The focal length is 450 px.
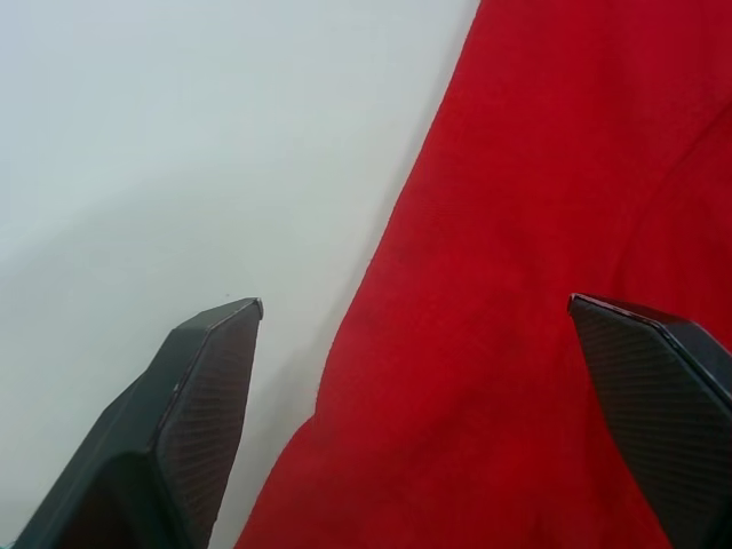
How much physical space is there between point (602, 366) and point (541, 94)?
0.09 m

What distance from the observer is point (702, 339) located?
0.07 metres

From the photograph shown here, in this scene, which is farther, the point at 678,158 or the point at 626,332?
the point at 678,158

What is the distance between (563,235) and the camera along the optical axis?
123 mm

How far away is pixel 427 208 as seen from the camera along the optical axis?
0.413ft

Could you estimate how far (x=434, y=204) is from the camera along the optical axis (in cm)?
12.6

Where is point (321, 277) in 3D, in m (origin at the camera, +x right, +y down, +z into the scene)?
(-0.012, 0.001, 0.120)

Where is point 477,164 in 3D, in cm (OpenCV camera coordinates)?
(3.1, -3.1, 12.7)

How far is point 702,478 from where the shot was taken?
0.06 metres

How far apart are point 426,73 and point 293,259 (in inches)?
2.96

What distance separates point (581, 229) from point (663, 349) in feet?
0.20

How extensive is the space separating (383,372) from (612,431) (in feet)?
0.16

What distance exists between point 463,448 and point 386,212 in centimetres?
6.5

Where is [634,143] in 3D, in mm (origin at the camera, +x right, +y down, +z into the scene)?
(79, -38, 131)

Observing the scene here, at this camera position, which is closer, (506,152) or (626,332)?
(626,332)

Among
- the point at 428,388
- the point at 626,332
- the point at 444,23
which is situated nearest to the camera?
the point at 626,332

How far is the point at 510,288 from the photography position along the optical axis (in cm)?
11.6

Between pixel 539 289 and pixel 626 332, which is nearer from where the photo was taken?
pixel 626 332

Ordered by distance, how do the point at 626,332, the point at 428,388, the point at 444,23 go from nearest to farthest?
the point at 626,332
the point at 428,388
the point at 444,23

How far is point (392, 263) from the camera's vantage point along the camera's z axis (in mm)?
120

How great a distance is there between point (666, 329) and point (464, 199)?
65 millimetres

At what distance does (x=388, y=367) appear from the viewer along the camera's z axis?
0.11 m

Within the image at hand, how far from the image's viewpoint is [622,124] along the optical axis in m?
0.13
